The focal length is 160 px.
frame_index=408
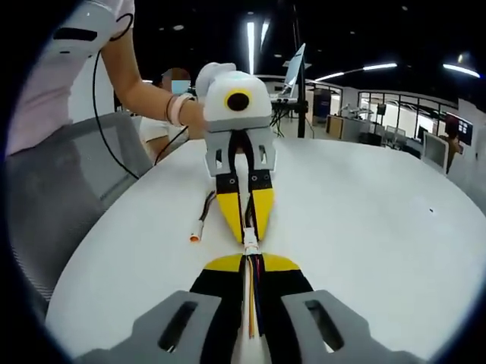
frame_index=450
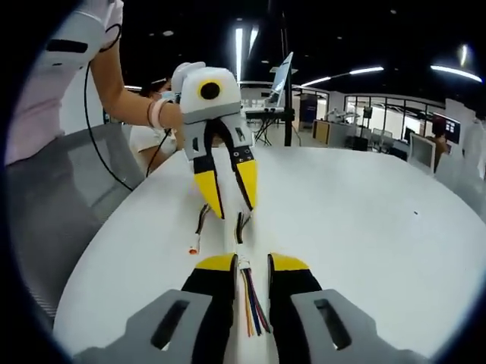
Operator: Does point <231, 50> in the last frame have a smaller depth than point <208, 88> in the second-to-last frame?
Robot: no
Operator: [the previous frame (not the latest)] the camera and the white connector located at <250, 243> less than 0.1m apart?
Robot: no
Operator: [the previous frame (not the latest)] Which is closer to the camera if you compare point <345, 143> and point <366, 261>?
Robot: point <366, 261>
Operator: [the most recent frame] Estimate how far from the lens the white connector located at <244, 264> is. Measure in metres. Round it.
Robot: around 0.14m
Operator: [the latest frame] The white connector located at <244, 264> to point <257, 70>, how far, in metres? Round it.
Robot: around 5.88m
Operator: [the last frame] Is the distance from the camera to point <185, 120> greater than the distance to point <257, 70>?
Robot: no
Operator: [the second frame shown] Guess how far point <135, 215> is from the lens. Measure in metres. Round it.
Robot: around 0.21m
